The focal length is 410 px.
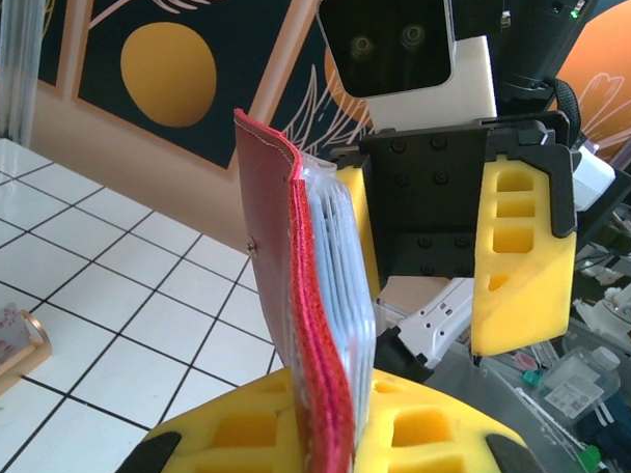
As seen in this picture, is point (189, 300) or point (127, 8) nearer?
point (189, 300)

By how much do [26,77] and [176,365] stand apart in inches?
24.37

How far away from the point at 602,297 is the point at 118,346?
54.12 inches

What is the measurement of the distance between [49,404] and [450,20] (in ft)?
1.617

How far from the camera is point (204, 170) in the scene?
0.801m

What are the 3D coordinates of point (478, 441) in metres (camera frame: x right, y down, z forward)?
(0.025, 0.031, 0.061)

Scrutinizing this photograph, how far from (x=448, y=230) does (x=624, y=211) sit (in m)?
0.660

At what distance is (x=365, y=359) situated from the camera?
2.79 inches

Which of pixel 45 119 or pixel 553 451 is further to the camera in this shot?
pixel 45 119

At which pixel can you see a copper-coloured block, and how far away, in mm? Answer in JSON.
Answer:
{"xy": [8, 346], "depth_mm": 420}

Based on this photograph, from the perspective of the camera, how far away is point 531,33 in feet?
0.646

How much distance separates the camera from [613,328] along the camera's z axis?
1202mm

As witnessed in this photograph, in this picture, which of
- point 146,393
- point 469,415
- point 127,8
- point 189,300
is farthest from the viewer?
point 127,8

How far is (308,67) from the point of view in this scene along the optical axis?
0.695m

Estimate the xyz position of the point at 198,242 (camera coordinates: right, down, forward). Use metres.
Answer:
(-0.215, 0.011, 0.759)

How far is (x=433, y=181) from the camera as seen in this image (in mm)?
172

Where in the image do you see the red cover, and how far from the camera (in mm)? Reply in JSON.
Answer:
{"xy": [300, 290], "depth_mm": 71}

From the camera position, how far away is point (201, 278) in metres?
0.679

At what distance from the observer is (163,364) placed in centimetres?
51.6
